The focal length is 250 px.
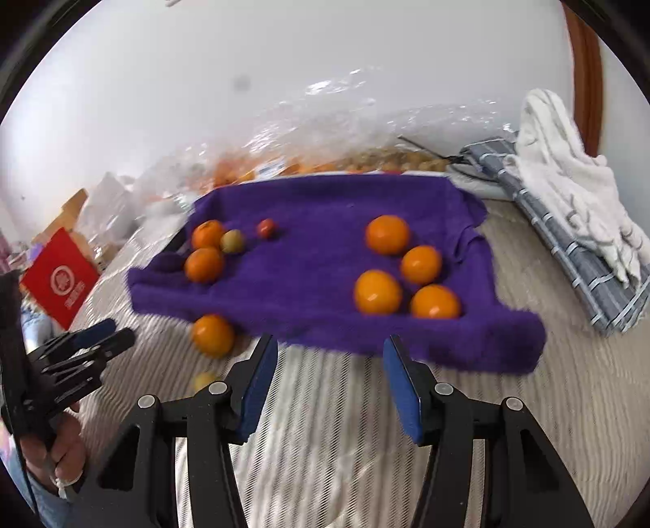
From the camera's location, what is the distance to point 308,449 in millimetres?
129

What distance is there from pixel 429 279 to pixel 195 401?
0.572ft

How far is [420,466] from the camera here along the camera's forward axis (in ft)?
0.360

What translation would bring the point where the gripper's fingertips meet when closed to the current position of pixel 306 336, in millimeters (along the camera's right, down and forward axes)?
(-18, 6, 43)

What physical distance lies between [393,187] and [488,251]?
0.477 feet

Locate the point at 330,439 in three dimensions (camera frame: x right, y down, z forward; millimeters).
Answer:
(1, 101, 132)

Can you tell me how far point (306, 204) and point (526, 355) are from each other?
29.0 cm

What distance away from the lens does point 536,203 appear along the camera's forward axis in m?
0.192

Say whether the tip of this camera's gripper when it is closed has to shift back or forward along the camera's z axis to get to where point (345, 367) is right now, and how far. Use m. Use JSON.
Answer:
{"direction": "forward", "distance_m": 0.038}

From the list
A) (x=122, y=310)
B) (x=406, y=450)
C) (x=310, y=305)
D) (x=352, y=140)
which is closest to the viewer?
(x=406, y=450)

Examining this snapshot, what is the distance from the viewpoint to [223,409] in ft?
0.222

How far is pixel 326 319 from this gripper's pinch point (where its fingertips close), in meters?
0.028

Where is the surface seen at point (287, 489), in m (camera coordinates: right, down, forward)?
(-0.025, 0.129, 0.110)

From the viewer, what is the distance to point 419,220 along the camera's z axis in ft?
0.847

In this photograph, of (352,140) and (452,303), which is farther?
(352,140)

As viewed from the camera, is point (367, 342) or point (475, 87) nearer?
point (367, 342)

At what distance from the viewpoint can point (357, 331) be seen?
156 mm

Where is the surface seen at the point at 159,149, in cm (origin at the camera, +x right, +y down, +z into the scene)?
(-43.0, -32.2, 46.3)

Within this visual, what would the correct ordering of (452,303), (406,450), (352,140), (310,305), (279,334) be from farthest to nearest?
(352,140), (310,305), (279,334), (452,303), (406,450)

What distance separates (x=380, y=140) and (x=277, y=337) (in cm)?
31.0

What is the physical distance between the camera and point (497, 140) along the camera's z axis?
0.275 meters

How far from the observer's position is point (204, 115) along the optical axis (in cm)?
40.1

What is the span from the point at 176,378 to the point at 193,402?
5.89 inches

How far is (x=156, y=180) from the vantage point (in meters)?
0.372

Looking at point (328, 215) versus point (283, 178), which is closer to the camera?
point (328, 215)

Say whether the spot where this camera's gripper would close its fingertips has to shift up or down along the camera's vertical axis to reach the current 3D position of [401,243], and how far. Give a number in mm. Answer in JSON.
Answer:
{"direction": "up", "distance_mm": 66}

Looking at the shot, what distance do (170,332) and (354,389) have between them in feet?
0.611
